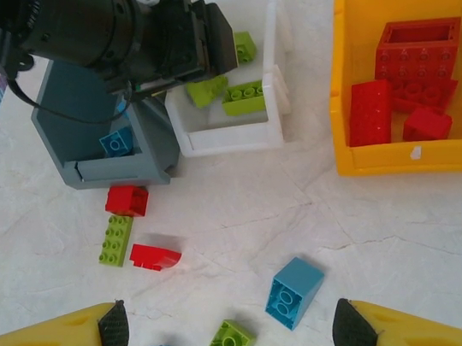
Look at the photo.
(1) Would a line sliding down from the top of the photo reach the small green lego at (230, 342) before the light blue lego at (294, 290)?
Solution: no
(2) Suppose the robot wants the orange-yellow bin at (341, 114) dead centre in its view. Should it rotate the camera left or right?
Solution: right
